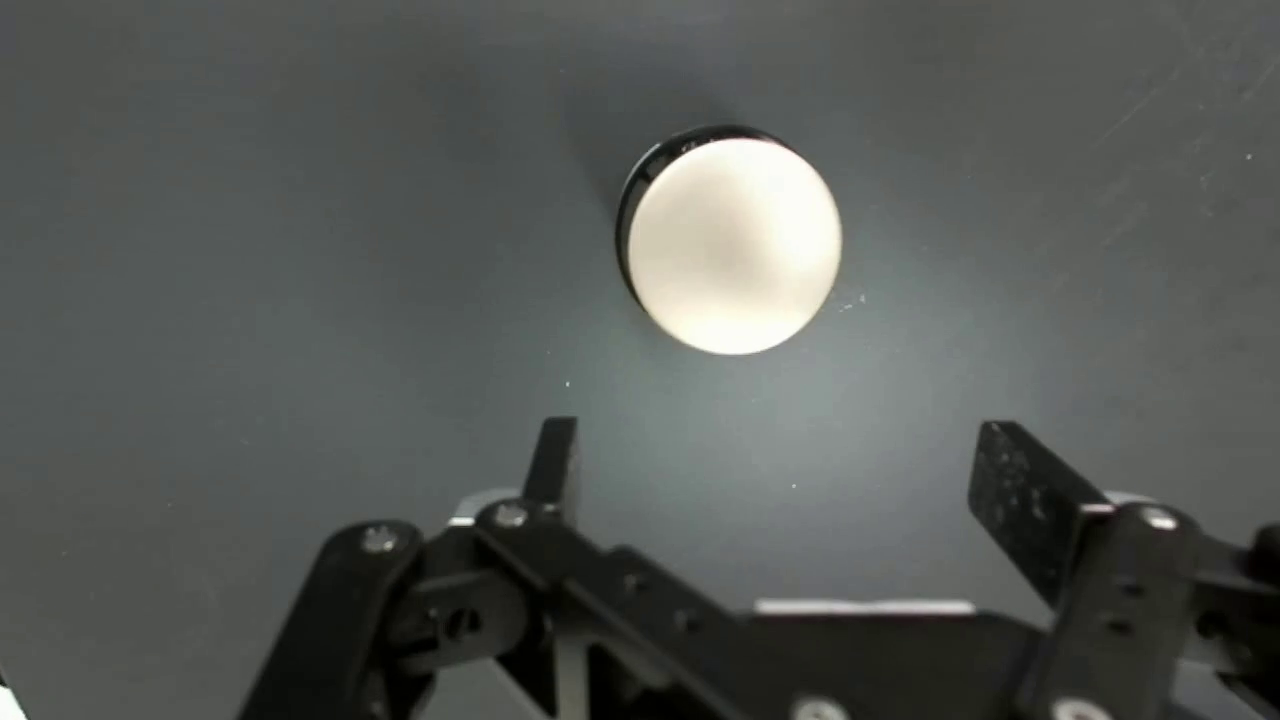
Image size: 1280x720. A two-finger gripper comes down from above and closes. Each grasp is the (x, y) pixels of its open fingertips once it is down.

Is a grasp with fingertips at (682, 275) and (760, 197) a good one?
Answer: No

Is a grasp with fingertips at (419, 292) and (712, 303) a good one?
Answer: No

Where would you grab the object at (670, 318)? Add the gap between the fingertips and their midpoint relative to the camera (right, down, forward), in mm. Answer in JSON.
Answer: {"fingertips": [[623, 324], [825, 143]], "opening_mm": 77, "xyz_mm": [22, -36, 212]}

